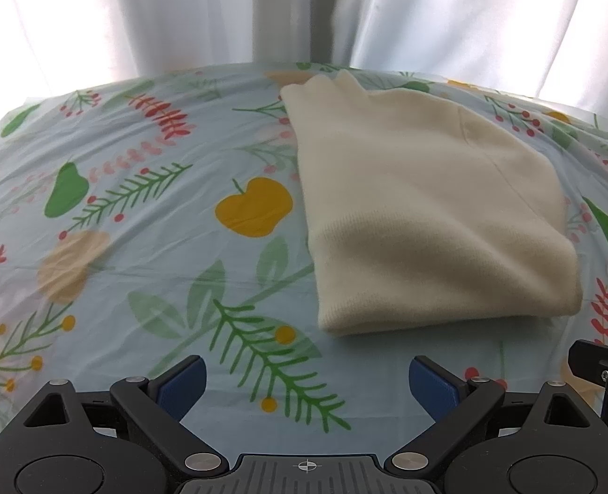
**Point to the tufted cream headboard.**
I can't see the tufted cream headboard here.

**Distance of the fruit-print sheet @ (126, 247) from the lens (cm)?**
That's 26 cm.

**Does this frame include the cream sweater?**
Yes.

